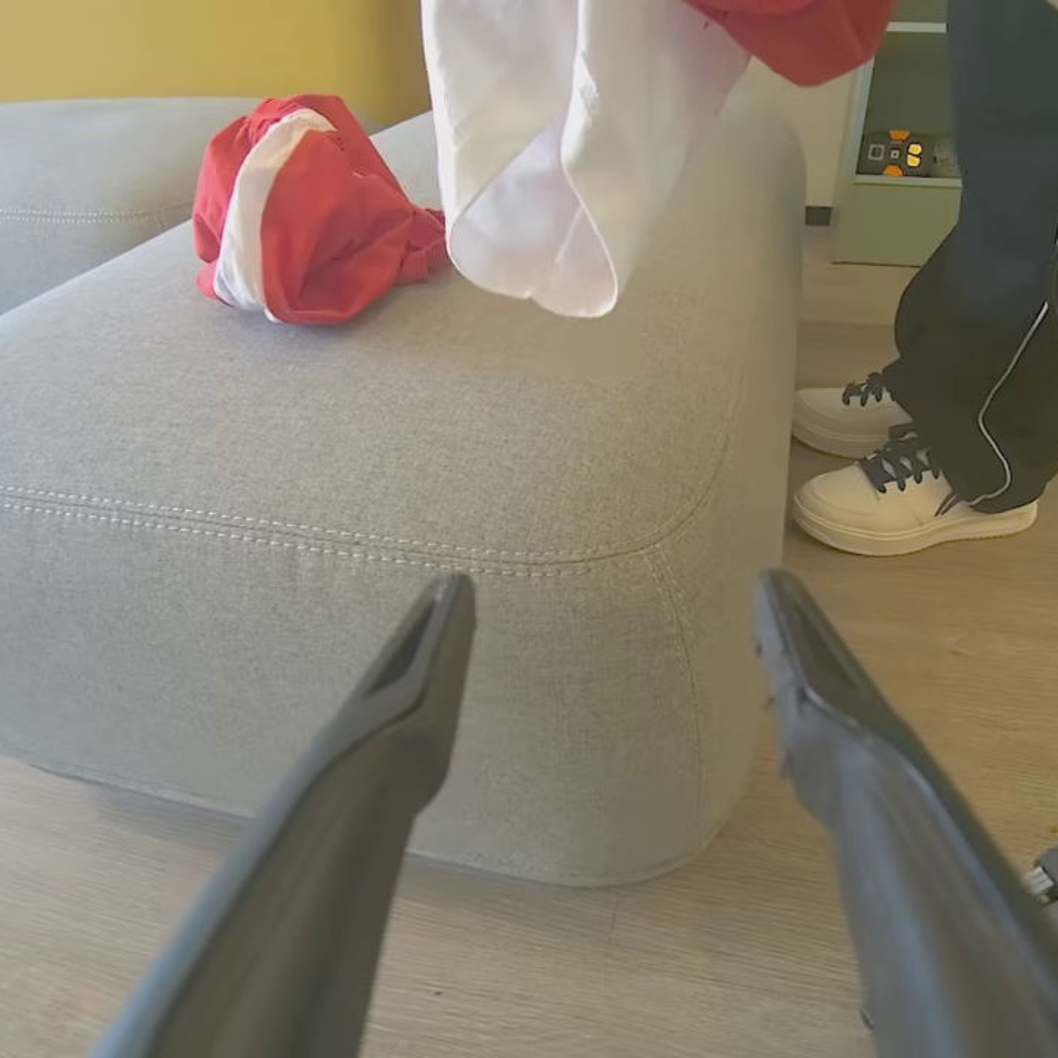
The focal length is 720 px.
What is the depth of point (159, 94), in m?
1.096
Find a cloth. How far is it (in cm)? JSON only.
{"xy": [316, 232], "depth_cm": 36.1}
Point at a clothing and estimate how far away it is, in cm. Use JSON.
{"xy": [982, 384], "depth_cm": 69.5}
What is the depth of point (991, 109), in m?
0.539
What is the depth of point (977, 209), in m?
0.609
